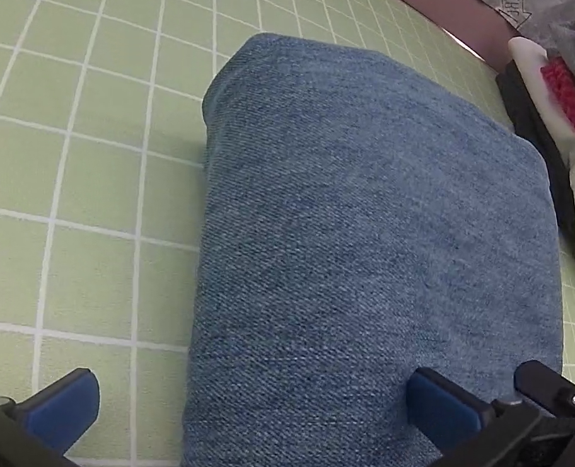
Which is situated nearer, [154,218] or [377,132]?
[377,132]

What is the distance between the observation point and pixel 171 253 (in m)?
0.21

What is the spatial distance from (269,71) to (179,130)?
7.9 cm

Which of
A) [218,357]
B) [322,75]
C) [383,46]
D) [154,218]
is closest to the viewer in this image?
[218,357]

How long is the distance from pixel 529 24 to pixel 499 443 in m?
0.70

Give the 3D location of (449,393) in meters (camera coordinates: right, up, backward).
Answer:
(0.043, -0.041, -0.112)

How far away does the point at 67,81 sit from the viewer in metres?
0.21

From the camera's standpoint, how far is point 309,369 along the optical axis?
0.13 metres

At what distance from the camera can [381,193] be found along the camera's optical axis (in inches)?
6.53

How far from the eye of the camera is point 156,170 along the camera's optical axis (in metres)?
0.22

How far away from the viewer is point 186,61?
26.7 centimetres

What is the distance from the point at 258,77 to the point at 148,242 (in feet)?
0.28

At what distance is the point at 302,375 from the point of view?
130 millimetres

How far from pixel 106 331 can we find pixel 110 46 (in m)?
0.16

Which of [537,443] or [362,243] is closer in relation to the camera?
[537,443]

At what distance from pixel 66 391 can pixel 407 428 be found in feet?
0.33

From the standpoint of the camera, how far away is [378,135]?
179 mm

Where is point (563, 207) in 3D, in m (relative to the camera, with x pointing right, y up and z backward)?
(0.330, 0.035, -0.493)

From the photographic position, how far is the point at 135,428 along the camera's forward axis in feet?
0.55

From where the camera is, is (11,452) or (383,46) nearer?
(11,452)

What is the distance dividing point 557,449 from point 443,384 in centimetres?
4.2

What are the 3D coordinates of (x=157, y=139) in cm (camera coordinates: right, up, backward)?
(-6.5, 4.8, -23.0)

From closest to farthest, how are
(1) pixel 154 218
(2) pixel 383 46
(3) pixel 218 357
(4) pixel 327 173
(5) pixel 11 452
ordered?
(5) pixel 11 452 < (3) pixel 218 357 < (4) pixel 327 173 < (1) pixel 154 218 < (2) pixel 383 46
